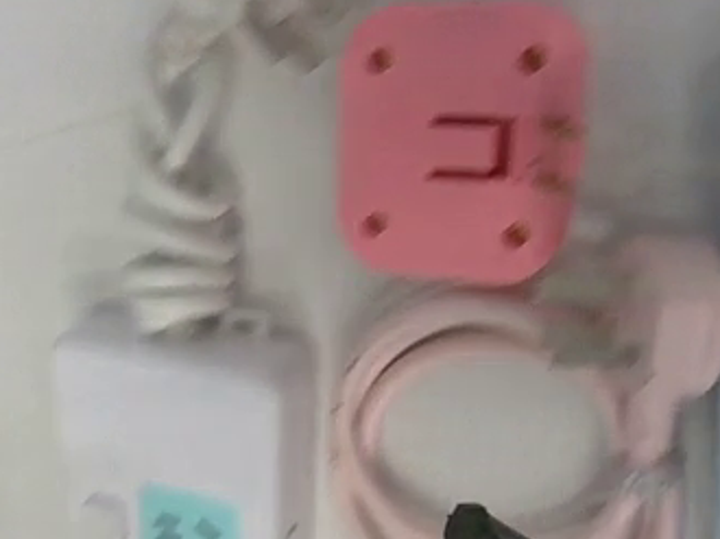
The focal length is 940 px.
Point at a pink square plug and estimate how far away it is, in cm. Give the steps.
Pixel: (463, 140)
Endpoints: (458, 282), (463, 0)
Size in the image = √((463 - 458)² + (282 - 0)²) = 282 px
True size ≈ 6.3 cm
Depth = focal length · true size / size in the image = 940 · 6.3 / 282 = 21.0 cm
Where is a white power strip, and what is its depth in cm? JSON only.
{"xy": [184, 430], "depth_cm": 27.1}
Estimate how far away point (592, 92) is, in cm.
21.7
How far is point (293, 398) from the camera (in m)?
0.264
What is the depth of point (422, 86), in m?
0.217
